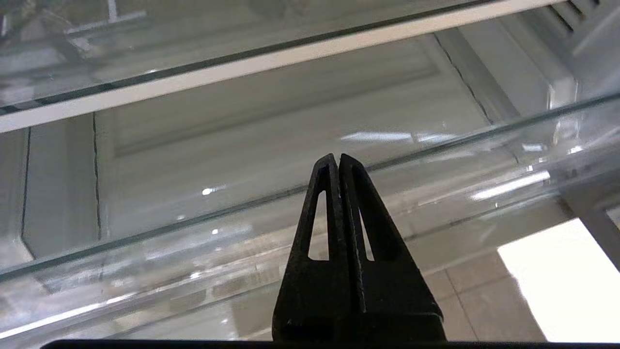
Estimate the distance from the camera to the surface at (330, 140). Use meters. -> 0.298m
How far off is the surface at (358, 139) from whoever took this picture (meters)? -> 0.296m
Can you measure the surface at (330, 140) to the surface at (358, 139) (meters)? -> 0.026m
